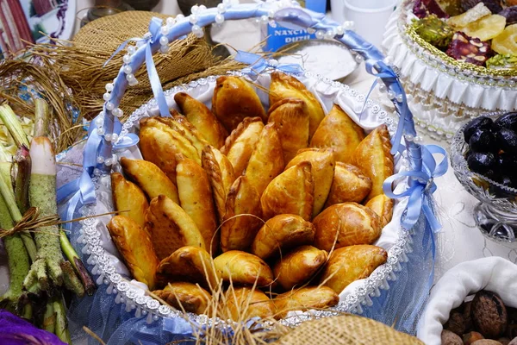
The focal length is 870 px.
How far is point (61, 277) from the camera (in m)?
0.858
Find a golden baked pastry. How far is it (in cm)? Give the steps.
Pixel: (197, 199)
Edge pixels: (180, 153), (215, 252)
Size in pixels = sqrt((215 - 180)^2 + (252 - 153)^2) = 105 px
Real size ≈ 10.6 cm
Depth = focal length * real size / size in pixels = 870 * 10.6 / 105 = 87.8 cm
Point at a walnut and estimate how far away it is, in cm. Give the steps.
Pixel: (488, 314)
Edge pixels: (482, 290), (495, 337)
Size in pixels = sqrt((495 - 482)^2 + (337 - 290)^2) = 49 px
Real size ≈ 4.8 cm
Depth = focal length * real size / size in pixels = 870 * 4.8 / 49 = 85.2 cm
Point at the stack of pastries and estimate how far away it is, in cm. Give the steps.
Pixel: (252, 202)
Edge pixels: (113, 217), (392, 173)
Size in pixels = sqrt((392 - 113)^2 + (217 - 173)^2) = 282 px
Real size ≈ 28.7 cm
Depth = focal length * real size / size in pixels = 870 * 28.7 / 282 = 88.5 cm
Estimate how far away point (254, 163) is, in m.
0.912
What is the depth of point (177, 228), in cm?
85.4
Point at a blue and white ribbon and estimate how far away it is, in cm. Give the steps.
Pixel: (420, 186)
Edge pixels: (408, 229), (431, 145)
Size in pixels = sqrt((431 - 408)^2 + (229 - 145)^2) = 87 px
Real size ≈ 8.7 cm
Depth = focal length * real size / size in pixels = 870 * 8.7 / 87 = 87.0 cm
